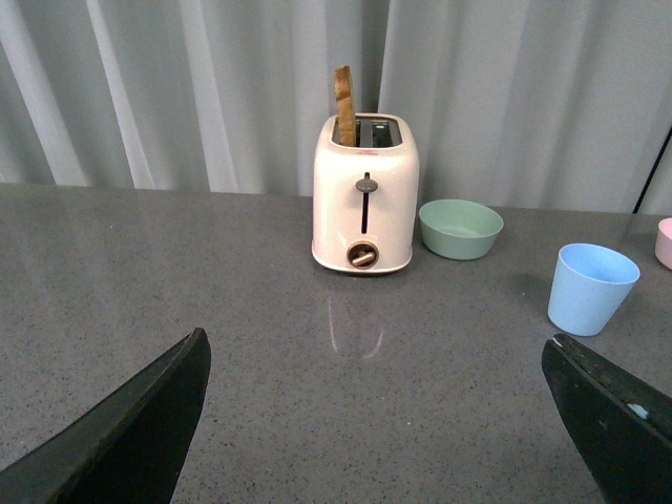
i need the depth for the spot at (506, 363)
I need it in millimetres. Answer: ~430 millimetres.
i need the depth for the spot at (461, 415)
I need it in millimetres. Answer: ~374 millimetres.
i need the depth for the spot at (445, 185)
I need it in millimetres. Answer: ~732 millimetres.
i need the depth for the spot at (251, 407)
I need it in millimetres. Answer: ~377 millimetres.
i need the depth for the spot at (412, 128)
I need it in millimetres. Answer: ~683 millimetres.
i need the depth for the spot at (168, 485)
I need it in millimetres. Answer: ~83 millimetres.
